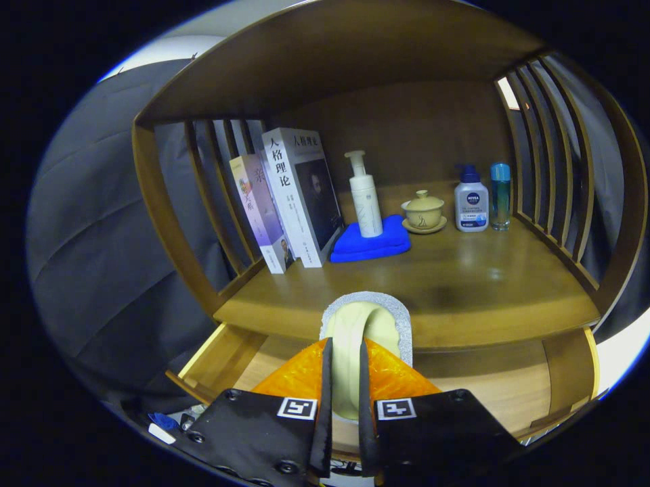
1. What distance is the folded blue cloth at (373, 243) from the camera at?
35.4 centimetres.
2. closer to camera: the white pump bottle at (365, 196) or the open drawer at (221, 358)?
The open drawer.
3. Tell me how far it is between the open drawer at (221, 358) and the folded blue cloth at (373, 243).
33.3 centimetres.
